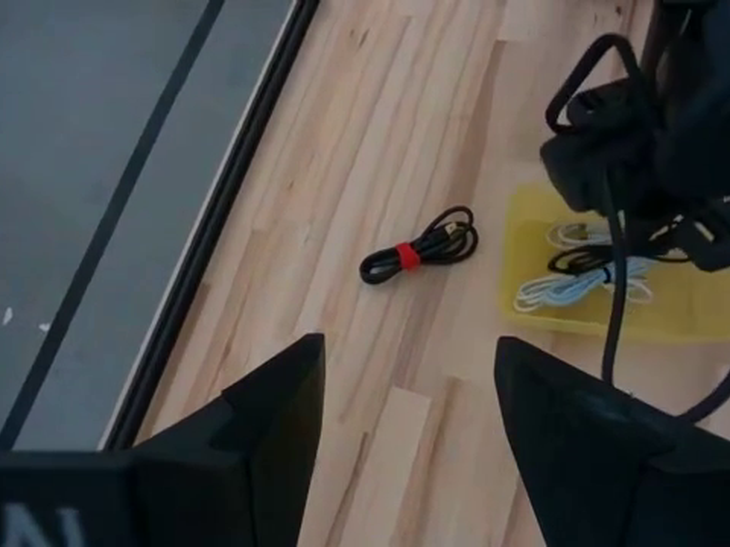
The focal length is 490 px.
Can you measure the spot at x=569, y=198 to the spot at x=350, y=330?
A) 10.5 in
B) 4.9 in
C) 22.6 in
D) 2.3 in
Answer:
A
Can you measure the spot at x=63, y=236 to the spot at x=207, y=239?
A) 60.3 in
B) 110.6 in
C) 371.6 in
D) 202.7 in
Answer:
A
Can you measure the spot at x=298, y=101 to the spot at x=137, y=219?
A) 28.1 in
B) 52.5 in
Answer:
B
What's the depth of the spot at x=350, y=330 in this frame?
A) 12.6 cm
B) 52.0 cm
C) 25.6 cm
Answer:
B
